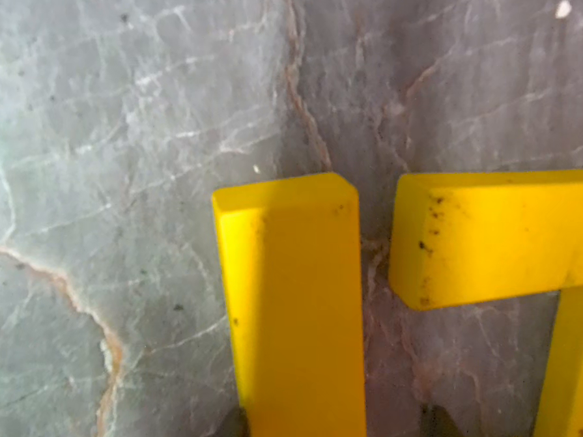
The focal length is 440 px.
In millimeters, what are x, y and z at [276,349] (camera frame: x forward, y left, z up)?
(98, 3, -26)

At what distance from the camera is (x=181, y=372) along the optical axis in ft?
0.365

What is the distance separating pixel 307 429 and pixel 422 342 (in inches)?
1.73

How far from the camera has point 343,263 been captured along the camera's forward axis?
0.096 meters

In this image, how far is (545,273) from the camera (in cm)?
11.5

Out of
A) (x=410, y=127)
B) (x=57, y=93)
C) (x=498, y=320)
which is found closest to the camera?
(x=57, y=93)

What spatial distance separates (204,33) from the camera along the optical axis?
8.9 cm

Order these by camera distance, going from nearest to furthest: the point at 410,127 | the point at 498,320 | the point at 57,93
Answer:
the point at 57,93
the point at 410,127
the point at 498,320

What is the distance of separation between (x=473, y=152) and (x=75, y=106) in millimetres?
95

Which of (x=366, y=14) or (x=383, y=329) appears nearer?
(x=366, y=14)

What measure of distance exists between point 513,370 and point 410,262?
73 millimetres

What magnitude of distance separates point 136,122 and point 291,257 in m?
0.040

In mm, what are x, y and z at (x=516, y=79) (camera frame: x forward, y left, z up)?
(113, -62, 35)

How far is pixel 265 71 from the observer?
9.4cm

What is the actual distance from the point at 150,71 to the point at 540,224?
0.099 meters

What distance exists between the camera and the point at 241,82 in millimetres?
94

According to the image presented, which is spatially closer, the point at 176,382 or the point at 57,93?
the point at 57,93

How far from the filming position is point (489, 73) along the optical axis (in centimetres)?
10.9

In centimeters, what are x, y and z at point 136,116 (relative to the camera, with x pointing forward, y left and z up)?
(9.0, 3.1, 1.9)

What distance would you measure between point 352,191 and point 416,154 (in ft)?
0.090

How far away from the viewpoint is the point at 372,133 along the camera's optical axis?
0.105 meters

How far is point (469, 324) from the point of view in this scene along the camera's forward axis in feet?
0.441

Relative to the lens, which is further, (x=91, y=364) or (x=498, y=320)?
(x=498, y=320)
